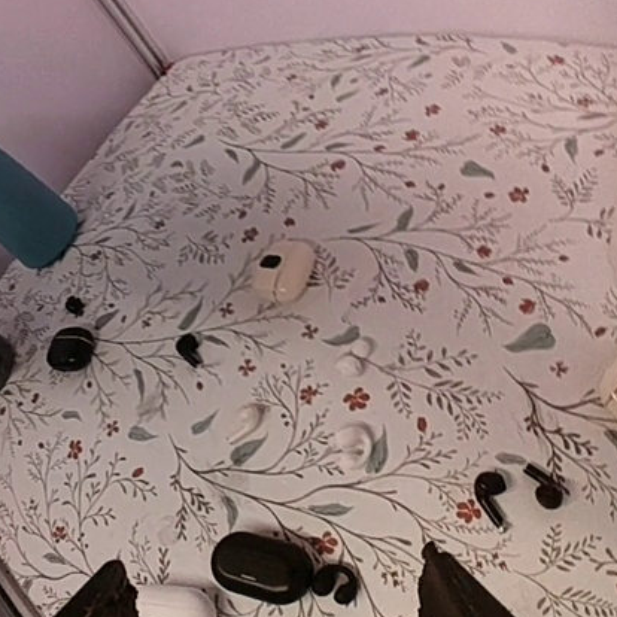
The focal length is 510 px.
Query: From the wrist camera view, how far is the small black earbud at pixel (325,578) from the fingertips?
(A) 20.0 cm (B) 31.2 cm
Result: A
Query: Tell me how far the end effector's fingertips are from the black charging case at pixel (263,568).
(A) 20.1 cm (B) 185.8 cm (C) 88.5 cm (D) 42.1 cm
Result: A
Query: Is the floral cloth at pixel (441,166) on the left or right of the gripper as seen in the photo?
(A) left (B) right
Result: B
Query: How far to go forward till I'm level with the floral cloth?
(A) 17.4 cm (B) 8.6 cm (C) 35.3 cm
Result: C
Query: To line the tool tip up with the floral cloth, do you move up or down in the image?
(A) down (B) up
Result: B
